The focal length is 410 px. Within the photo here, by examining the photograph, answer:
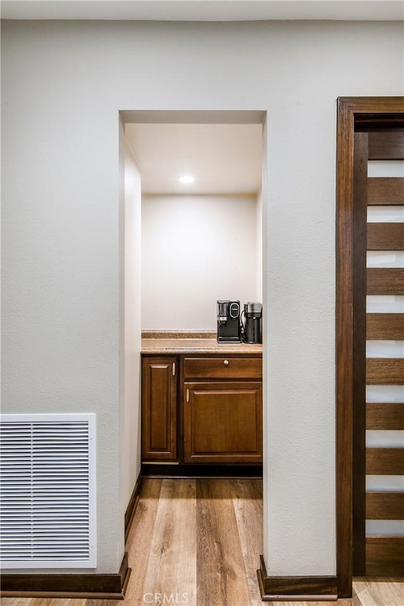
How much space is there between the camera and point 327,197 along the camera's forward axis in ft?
6.17

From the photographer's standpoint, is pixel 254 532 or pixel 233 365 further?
pixel 233 365

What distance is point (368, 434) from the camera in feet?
6.49

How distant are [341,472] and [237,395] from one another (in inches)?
53.7

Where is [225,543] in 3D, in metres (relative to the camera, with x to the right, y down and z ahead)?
(0.13, 1.37, 2.32)

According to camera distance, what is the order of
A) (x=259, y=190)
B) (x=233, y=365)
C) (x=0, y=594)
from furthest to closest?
(x=259, y=190) → (x=233, y=365) → (x=0, y=594)

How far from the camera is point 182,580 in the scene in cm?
199

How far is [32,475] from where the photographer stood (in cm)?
189

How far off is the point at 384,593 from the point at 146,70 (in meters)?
2.65

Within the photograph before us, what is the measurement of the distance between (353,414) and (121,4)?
2.12 m

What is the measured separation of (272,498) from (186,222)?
277cm

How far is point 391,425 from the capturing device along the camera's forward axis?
1.97m

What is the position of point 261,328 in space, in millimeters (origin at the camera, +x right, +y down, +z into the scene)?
(521, 223, 3605)

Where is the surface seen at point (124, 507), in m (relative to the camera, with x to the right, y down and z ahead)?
(-0.40, 1.05, 2.10)

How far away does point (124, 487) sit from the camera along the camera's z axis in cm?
229

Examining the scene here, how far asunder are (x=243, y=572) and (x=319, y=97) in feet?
7.65

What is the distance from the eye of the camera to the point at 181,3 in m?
1.74

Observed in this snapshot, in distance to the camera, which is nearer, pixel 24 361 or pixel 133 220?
pixel 24 361

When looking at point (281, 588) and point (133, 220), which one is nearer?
point (281, 588)

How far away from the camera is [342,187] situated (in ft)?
6.13

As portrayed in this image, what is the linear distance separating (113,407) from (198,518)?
1.19m

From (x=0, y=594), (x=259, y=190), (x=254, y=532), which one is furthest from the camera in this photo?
(x=259, y=190)

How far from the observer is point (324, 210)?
1.88 meters
